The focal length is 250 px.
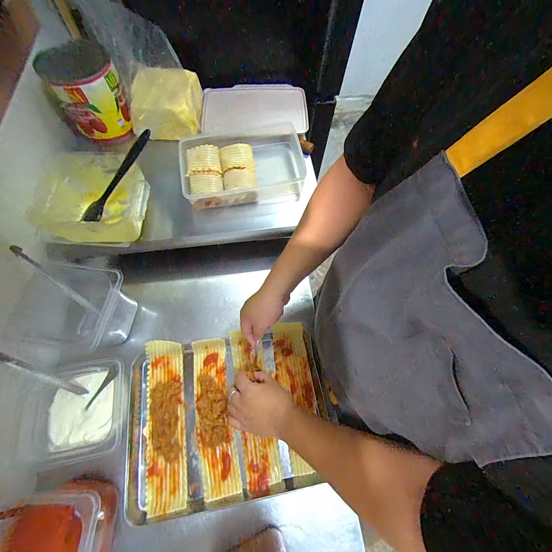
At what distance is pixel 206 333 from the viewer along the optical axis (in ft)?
2.001

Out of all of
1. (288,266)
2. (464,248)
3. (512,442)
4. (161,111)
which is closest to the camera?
(512,442)

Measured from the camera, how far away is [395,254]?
0.769ft

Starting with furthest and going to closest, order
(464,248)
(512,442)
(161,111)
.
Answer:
1. (161,111)
2. (464,248)
3. (512,442)

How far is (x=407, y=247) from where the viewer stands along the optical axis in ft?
0.743

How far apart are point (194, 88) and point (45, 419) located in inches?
31.49

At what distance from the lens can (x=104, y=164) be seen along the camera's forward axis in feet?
1.733

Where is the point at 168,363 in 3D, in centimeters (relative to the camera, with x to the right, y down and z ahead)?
(-24.0, 19.6, 56.0)

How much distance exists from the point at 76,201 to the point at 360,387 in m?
0.650

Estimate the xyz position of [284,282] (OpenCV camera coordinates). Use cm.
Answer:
(1.5, 1.1, 43.8)

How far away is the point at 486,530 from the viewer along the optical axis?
20.9 centimetres

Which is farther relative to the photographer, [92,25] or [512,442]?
[92,25]

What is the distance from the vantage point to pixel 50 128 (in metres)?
0.591

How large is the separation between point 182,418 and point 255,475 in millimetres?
185

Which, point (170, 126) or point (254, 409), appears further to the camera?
point (170, 126)

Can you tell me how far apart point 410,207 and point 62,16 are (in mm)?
986

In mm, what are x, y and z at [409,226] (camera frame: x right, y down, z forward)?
(119, -44, 223)

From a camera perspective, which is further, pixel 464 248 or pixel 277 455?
pixel 277 455

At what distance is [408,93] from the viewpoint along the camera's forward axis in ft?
1.027

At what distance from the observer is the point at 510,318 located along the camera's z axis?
18.0 centimetres

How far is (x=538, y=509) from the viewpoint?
0.201 metres

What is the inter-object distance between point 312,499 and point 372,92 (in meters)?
2.301

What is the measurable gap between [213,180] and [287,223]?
204 millimetres
